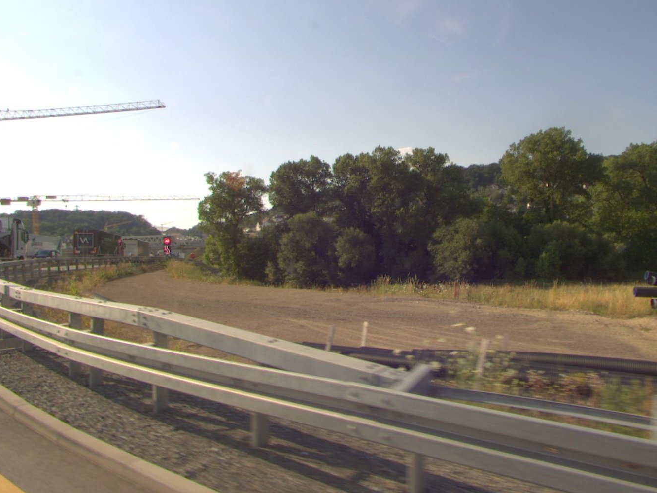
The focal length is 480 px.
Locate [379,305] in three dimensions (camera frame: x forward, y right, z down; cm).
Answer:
(1859, 198, 218)

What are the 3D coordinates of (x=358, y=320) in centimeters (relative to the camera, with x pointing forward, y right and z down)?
(1460, 91, 215)

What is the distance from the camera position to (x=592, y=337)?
12218 mm

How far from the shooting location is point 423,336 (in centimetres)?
1213

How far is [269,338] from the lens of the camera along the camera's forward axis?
11.8 meters

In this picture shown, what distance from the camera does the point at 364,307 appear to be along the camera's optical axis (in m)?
17.6

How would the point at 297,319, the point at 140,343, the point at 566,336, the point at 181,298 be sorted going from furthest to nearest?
the point at 181,298, the point at 297,319, the point at 566,336, the point at 140,343

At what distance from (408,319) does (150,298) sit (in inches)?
466

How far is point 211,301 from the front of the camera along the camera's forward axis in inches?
754

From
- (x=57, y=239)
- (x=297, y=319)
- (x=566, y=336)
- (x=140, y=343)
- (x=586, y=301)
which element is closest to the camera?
(x=140, y=343)

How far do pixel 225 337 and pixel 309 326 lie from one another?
2.52 m

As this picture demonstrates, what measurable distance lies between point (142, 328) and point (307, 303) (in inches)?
559

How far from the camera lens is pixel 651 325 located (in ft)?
46.3

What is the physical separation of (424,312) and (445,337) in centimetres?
432

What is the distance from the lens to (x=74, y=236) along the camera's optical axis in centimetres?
5838

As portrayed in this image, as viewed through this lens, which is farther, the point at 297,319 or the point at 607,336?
the point at 297,319

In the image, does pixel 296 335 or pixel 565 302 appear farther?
pixel 565 302

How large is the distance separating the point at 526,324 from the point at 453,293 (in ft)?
27.2

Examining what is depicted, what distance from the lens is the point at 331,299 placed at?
20348mm

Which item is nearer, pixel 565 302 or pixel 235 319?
pixel 235 319

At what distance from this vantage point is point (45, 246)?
71.6 meters

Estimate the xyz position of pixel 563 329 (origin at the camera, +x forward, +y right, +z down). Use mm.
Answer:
(13543, 6766, 2282)

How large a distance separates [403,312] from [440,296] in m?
7.47
